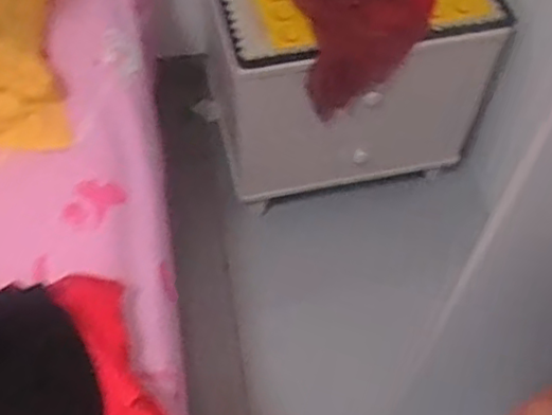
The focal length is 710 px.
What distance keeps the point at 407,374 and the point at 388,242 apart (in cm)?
35.5

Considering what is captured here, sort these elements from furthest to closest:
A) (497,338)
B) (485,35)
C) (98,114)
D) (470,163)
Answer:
(470,163)
(497,338)
(485,35)
(98,114)

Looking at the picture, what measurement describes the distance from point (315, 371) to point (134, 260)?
594 millimetres

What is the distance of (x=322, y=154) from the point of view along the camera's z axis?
4.777 feet

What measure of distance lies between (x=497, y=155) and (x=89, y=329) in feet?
3.31

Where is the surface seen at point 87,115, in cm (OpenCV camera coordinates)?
(-26.5, -12.9, 101.2)

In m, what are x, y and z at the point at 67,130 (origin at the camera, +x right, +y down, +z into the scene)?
(-0.292, -0.108, 1.007)

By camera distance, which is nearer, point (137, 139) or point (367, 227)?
point (137, 139)

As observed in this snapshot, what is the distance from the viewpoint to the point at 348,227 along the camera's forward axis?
1603mm

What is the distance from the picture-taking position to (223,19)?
3.991 ft

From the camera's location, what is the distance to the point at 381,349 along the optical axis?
1406mm

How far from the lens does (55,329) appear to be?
78.6 centimetres

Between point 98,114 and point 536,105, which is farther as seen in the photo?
point 536,105

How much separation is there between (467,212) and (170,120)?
2.336ft

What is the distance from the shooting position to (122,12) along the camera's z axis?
3.695 feet

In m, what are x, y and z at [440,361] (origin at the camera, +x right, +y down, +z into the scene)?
(0.321, 0.301, 1.384)

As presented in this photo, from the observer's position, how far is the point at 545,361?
1339 mm

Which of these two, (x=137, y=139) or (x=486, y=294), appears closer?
(x=137, y=139)

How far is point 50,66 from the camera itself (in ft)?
3.39

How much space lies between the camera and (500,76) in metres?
1.33

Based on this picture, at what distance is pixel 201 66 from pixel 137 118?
647 millimetres

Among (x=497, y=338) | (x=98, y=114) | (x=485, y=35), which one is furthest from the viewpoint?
(x=497, y=338)

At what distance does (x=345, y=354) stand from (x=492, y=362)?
0.28 m
